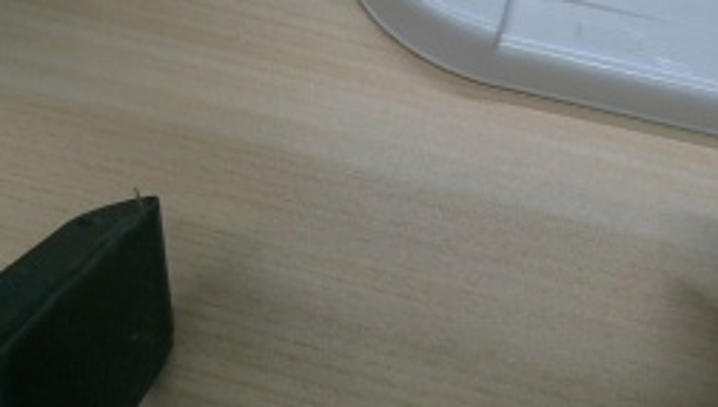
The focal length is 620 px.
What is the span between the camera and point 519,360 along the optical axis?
0.315 ft

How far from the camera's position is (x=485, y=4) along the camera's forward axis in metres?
0.113

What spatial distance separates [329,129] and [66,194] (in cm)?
4.8

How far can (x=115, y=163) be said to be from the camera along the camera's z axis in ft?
0.378

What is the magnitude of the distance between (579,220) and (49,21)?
0.113 m

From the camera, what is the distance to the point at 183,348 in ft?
0.328

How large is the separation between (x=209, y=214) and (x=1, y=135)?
44mm

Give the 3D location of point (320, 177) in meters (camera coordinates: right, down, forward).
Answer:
(-0.007, -0.005, 0.112)

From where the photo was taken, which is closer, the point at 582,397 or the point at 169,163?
the point at 582,397

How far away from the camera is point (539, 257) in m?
0.103

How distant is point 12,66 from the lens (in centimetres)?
12.6

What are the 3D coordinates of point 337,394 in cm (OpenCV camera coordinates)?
(-0.3, 2.9, 9.6)

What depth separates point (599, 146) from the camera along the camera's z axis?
0.365 ft

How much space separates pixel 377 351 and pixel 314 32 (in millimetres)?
66

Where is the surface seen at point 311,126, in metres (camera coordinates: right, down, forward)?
(-0.009, -0.015, 0.117)

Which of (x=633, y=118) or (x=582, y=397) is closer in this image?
(x=582, y=397)

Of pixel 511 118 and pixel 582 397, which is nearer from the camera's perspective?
pixel 582 397

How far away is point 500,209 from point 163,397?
0.062 metres

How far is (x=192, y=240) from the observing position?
0.108 metres

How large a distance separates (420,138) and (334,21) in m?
0.033

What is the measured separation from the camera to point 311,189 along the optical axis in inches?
4.36
